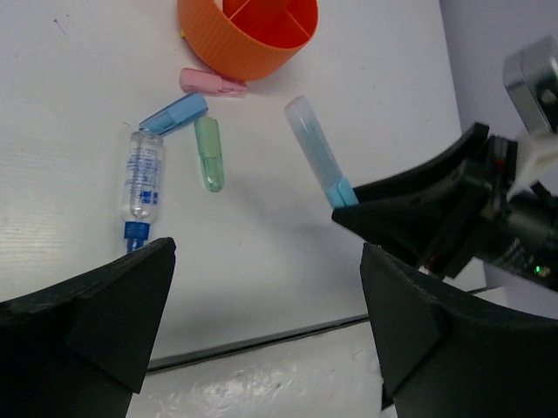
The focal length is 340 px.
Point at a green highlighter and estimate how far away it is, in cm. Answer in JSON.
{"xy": [208, 152], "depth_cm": 38.7}
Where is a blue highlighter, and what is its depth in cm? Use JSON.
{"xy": [174, 113], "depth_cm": 37.2}
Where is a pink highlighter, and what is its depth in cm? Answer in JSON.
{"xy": [211, 83], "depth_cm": 40.3}
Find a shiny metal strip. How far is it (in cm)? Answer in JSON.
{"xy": [261, 383], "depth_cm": 38.4}
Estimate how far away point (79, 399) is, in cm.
8.2
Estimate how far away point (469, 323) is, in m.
0.065
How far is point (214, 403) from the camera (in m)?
0.351
